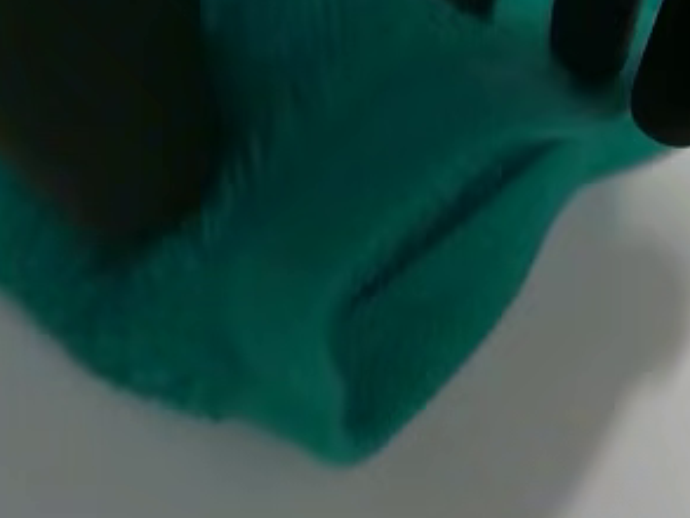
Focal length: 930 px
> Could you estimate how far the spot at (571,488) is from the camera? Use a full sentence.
From the viewpoint of this photo, the spot at (571,488) is 13.9 centimeters away.
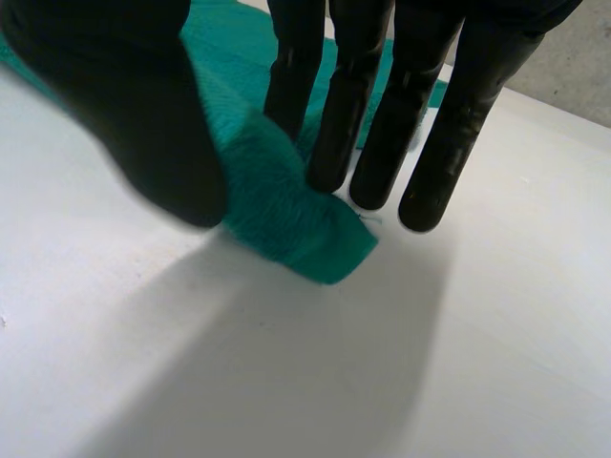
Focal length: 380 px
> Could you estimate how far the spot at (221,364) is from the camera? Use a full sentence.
From the viewpoint of this photo, the spot at (221,364) is 11.2 centimeters away.
